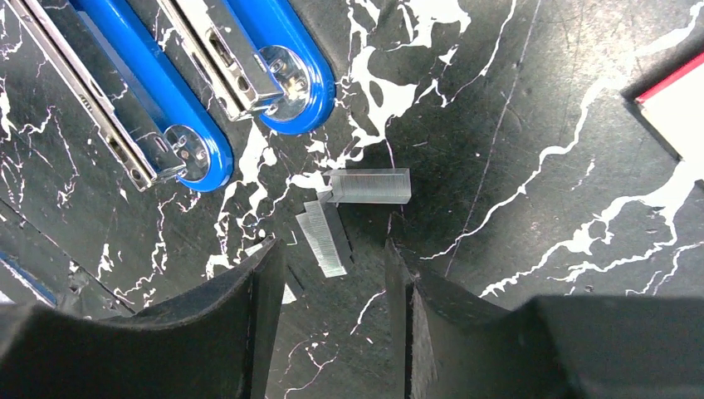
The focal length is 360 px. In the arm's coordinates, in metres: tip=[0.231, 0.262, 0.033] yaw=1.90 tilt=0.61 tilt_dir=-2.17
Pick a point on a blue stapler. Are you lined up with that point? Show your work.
Blue stapler: at (250, 47)
Going straight down, the gripper lands at: (347, 230)
Offset right in the picture ≈ -0.025 m
Offset up in the picture ≈ 0.075 m
Picture right, in the arm's axes = (cos(yaw), sin(yaw)) = (cos(1.90), sin(1.90)) = (-0.323, 0.946)
Picture up, in the arm's axes = (-sin(yaw), cos(yaw)) = (-0.946, -0.323)
Move = offset right * picture right + offset up * picture up = -0.025 * (-0.323, 0.946) + 0.075 * (-0.946, -0.323) = (-0.063, -0.048) m
Target = tip + move = (0.231, 0.262) + (-0.063, -0.048) = (0.168, 0.214) m
Length of the move = sqrt((-0.063)^2 + (-0.048)^2) = 0.079 m
Lined up (within 0.02 m)? 0.079 >= 0.02, so no
